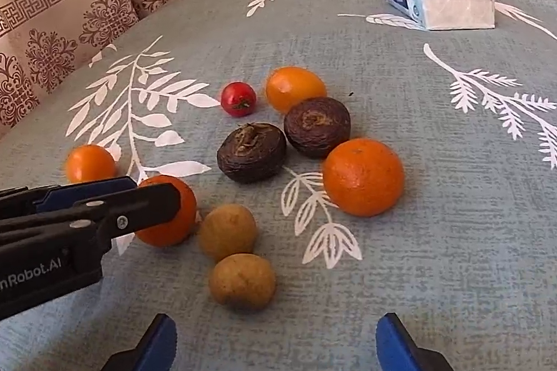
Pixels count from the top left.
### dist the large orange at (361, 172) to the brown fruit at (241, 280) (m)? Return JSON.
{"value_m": 0.071}

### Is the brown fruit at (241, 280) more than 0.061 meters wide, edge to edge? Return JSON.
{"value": false}

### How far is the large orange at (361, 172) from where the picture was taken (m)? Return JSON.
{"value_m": 0.148}

